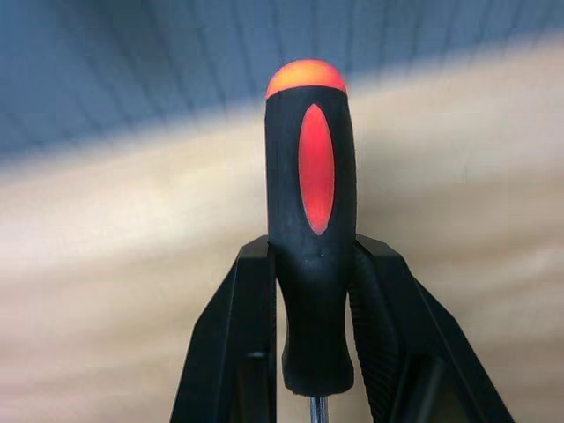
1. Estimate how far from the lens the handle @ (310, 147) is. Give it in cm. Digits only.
8.4
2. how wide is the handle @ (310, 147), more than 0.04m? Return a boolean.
false
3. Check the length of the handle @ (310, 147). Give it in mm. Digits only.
86
